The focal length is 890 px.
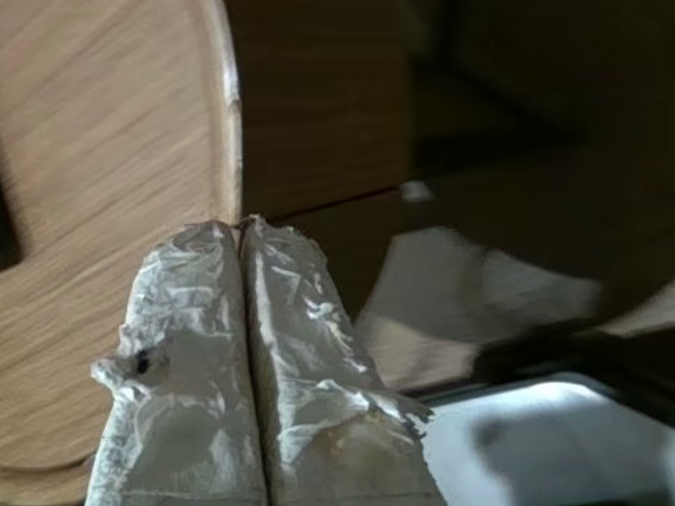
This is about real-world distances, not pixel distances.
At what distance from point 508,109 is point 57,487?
0.639 m

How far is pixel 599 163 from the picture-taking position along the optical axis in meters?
0.910

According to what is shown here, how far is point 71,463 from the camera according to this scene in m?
0.439

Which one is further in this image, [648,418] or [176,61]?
[648,418]

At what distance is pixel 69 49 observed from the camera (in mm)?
387

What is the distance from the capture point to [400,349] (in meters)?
1.046

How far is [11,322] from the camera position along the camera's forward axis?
17.38 inches

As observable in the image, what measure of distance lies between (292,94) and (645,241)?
0.608 metres

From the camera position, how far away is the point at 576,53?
900mm

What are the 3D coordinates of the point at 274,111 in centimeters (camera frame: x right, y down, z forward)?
(-2.8, -5.7, 36.5)

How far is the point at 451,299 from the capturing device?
1.005 m

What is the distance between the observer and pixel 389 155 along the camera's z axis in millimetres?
463

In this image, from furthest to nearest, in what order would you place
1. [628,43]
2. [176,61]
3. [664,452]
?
[628,43], [664,452], [176,61]

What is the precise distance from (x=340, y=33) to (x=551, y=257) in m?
0.584

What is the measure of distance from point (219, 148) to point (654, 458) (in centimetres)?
44.2

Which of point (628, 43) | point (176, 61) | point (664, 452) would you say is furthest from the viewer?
point (628, 43)

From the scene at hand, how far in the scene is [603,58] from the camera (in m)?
0.890

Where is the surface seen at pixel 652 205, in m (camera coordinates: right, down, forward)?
(0.278, -0.042, 0.896)

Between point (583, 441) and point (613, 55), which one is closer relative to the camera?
point (583, 441)

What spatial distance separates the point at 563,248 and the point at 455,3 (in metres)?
0.266

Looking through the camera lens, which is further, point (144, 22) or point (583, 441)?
point (583, 441)

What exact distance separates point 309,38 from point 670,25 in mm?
568

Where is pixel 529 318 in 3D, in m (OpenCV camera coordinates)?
(0.186, 0.069, 0.970)
